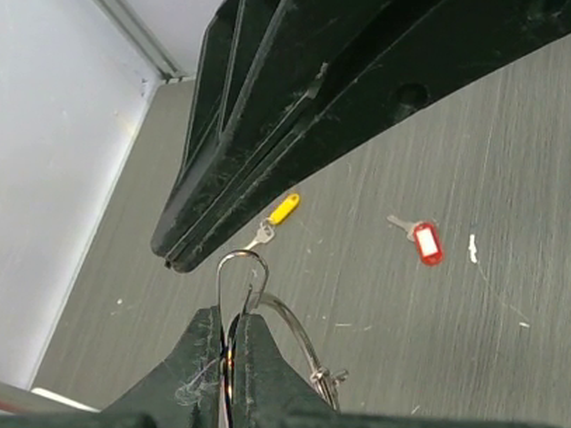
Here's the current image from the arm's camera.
Prompt: Is pixel (143, 97) farther from the camera than pixel (526, 371), or is it the other way around?
Response: pixel (143, 97)

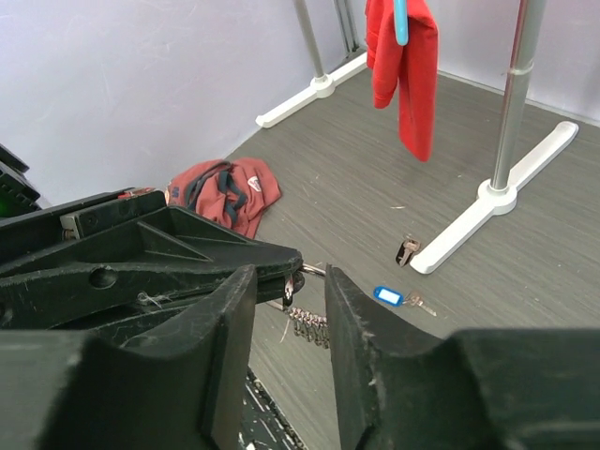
Prompt: Is pixel (76, 213) farther from the camera than pixel (469, 306), or is it the other way around?
Response: pixel (469, 306)

